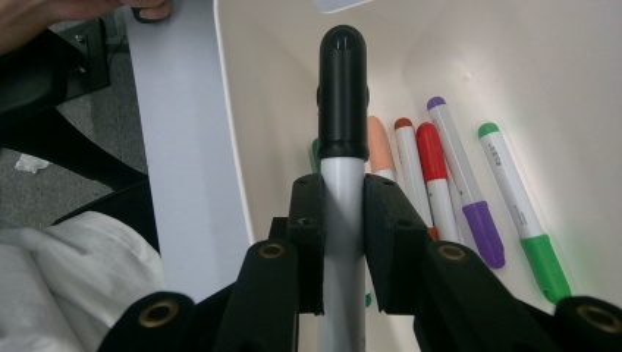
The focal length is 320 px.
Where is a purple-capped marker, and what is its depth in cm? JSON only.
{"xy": [476, 210], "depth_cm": 22.5}
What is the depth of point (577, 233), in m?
0.211
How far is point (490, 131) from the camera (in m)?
0.240
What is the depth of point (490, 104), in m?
0.251
